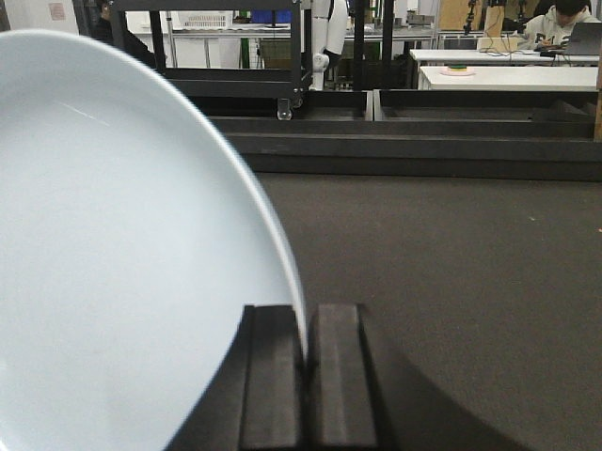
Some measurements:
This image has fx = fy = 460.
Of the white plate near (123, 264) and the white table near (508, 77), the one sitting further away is the white table.
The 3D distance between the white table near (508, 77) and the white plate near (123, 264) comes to 227.4 cm.
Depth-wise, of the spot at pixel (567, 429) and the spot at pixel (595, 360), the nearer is the spot at pixel (567, 429).
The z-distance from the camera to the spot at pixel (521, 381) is 46.2 cm.
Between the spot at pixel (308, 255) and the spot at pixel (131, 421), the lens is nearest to the spot at pixel (131, 421).
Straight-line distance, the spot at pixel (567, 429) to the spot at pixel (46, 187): 45.3 cm.
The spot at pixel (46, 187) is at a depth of 15.6 cm.
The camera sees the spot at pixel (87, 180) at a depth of 15.1 cm.
